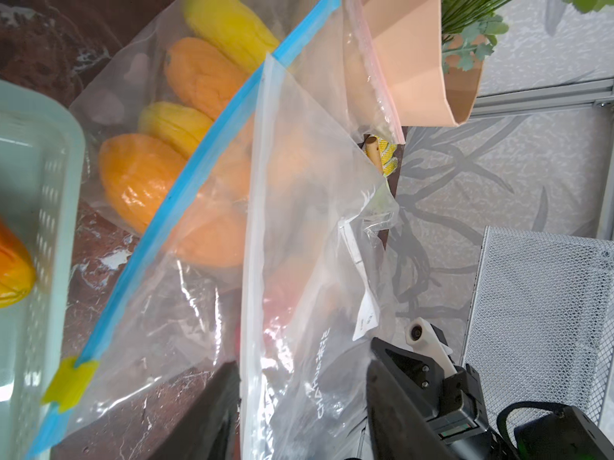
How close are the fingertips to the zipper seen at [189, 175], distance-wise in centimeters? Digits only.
9.0
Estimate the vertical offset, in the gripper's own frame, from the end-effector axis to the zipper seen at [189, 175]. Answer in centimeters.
5.6 up
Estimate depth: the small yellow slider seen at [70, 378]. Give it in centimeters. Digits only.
8.5
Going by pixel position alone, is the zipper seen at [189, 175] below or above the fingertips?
Above.
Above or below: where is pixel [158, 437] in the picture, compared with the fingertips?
Below.
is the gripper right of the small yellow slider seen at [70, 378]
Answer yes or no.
Yes.
